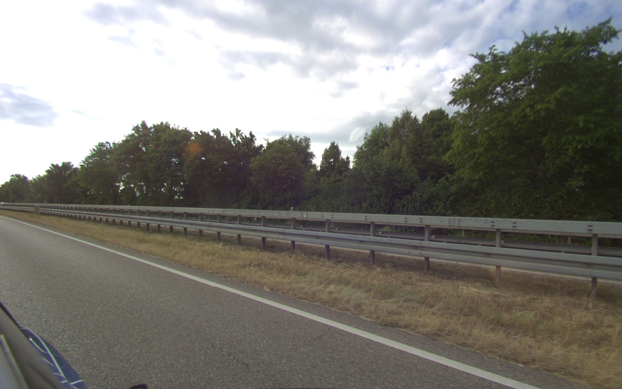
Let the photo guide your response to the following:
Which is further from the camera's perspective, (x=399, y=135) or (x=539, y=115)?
(x=399, y=135)

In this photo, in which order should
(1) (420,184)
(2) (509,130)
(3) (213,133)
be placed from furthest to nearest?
(3) (213,133)
(1) (420,184)
(2) (509,130)

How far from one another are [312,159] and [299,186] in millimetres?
24283

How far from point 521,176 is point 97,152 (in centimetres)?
5813

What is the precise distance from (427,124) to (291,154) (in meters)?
18.5

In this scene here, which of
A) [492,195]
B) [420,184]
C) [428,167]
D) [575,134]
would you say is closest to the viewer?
[575,134]

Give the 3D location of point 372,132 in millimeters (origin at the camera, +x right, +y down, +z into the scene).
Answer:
(9115, -8216, 44746)

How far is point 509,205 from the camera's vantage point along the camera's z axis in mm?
16821

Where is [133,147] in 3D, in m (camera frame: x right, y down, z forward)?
(-23.31, -5.97, 43.63)

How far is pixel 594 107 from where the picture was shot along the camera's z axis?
1383cm

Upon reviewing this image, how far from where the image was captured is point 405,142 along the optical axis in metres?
31.4

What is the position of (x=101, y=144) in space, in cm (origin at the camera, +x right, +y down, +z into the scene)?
(-3494, -810, 5509)

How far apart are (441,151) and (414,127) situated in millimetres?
4835

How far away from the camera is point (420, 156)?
121 ft

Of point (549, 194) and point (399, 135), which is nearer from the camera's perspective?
point (549, 194)

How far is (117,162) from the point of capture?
43.5 meters

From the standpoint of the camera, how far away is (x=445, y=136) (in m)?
35.5

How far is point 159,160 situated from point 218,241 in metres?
29.9

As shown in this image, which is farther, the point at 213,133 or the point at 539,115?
the point at 213,133

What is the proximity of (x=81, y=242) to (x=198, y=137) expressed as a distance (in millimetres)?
30987

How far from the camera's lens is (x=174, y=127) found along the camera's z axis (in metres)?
49.2

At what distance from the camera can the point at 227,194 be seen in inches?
1358

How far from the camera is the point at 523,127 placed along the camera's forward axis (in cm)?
1479
